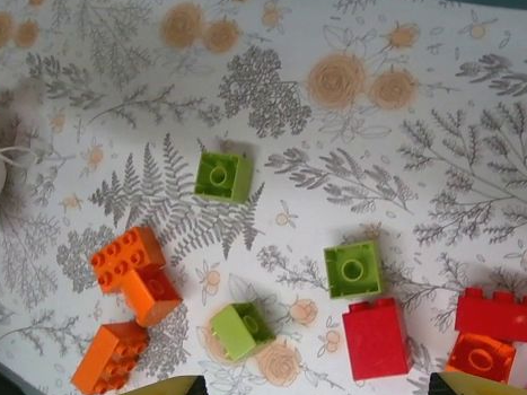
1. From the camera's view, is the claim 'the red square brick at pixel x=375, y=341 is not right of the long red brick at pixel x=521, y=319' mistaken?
no
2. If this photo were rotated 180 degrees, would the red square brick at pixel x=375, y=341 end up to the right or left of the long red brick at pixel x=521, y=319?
right
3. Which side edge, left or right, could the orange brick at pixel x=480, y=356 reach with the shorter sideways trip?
right
